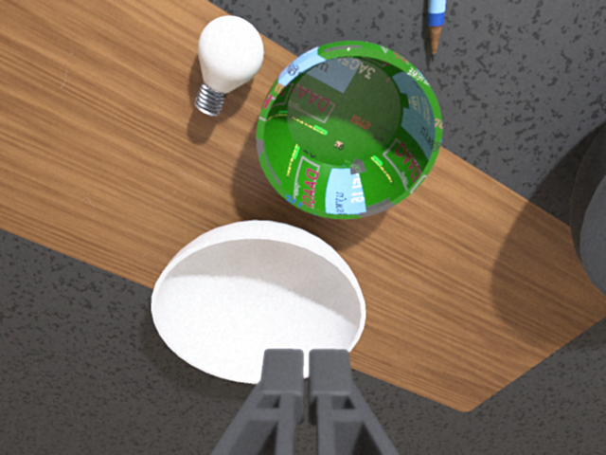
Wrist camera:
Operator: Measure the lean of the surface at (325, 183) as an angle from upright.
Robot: About 24 deg
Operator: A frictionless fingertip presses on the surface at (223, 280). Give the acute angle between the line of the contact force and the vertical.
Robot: About 10 deg
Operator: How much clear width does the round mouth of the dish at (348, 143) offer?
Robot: About 101mm
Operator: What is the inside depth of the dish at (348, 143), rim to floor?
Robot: About 42mm
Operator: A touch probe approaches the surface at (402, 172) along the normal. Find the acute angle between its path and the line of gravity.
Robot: About 80 deg
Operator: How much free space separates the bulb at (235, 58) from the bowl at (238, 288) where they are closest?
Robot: About 74mm
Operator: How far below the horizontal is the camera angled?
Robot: About 54 deg
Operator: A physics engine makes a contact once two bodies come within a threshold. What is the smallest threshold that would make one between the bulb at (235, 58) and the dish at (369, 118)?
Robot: About 12mm
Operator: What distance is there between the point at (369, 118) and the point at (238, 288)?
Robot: About 187mm
